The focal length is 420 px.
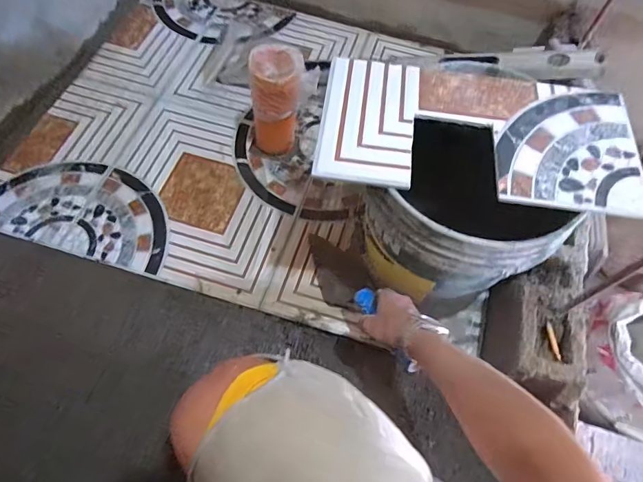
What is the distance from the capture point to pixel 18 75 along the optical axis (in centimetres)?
95.5

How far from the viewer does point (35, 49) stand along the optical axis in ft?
3.180

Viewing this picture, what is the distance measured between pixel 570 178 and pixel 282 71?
519 mm

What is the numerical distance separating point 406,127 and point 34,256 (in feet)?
2.679

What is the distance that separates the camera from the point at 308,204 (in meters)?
0.865

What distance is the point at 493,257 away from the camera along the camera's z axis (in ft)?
1.560

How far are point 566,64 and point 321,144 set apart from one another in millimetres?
529

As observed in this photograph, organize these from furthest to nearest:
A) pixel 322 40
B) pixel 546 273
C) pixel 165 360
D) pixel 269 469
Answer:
pixel 322 40, pixel 165 360, pixel 546 273, pixel 269 469

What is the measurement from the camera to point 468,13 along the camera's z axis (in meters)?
0.944

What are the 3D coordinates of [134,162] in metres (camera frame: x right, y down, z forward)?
(-0.401, -0.170, 0.924)

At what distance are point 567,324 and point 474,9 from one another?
2.406 ft

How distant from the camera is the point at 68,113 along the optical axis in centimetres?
100.5

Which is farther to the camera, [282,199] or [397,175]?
[282,199]

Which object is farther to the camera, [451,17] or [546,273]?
[451,17]

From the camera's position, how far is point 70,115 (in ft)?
3.284

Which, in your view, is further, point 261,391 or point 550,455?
point 261,391

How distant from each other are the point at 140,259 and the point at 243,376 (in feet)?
1.753

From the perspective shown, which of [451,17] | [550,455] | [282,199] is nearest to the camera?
[550,455]

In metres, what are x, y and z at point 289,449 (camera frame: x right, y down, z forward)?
(-0.025, 0.167, 0.334)

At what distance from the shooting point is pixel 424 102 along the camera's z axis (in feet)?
1.749

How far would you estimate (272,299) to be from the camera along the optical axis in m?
0.771

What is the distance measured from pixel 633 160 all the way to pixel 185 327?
73.1cm

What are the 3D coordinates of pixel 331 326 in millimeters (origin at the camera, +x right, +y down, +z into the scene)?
(19, 154, 750)
